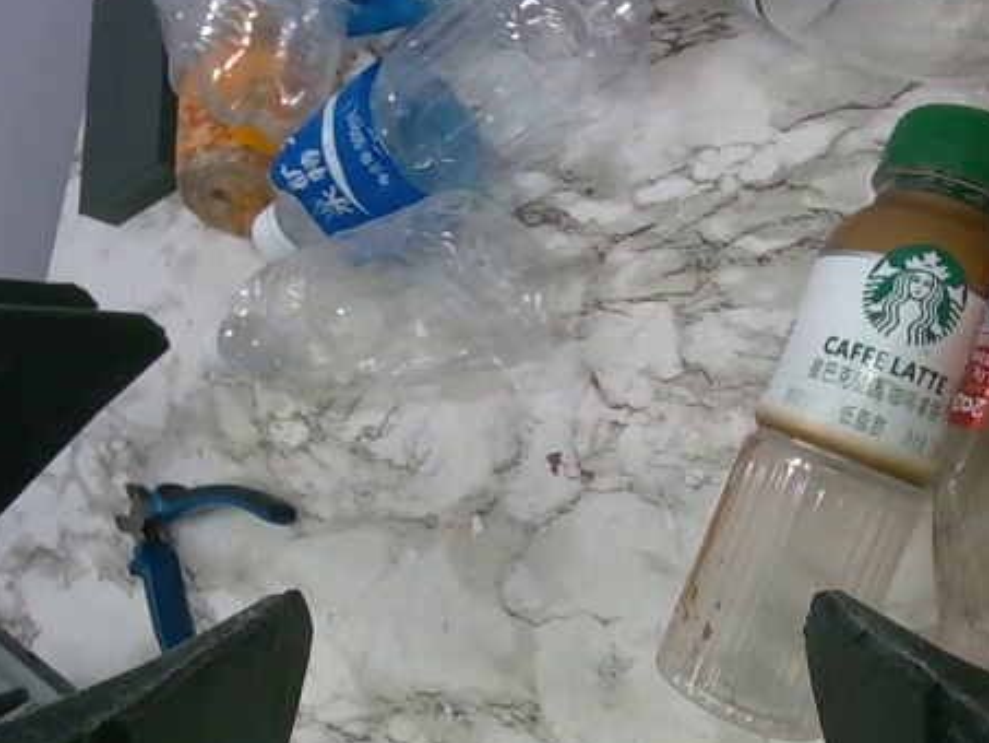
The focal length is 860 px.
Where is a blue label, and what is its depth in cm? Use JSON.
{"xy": [335, 167], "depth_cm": 34.3}
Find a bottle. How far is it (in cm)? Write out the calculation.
Position in the image: (826, 494)
Endpoints: (733, 720), (980, 112)
Apparent size = sqrt((980 - 733)**2 + (720 - 112)**2) = 656 px
Physical size ~ 16.9 cm
Distance from the camera = focal length * physical size / apparent size = 860 * 16.9 / 656 = 22.2 cm
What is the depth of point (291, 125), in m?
0.383
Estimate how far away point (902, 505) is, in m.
0.221
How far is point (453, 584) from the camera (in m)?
0.358
